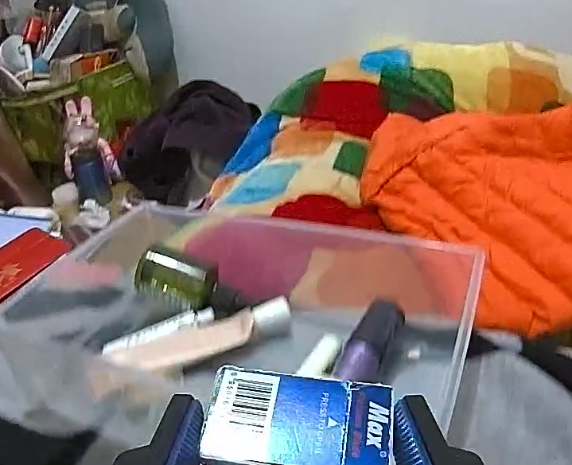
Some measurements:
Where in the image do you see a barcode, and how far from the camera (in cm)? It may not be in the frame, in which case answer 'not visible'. [249, 404], 11.7cm
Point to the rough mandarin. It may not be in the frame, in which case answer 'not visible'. not visible
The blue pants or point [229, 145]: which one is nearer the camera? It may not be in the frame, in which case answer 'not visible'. not visible
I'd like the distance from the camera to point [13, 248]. 20.0cm.
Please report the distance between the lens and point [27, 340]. 24.0cm.
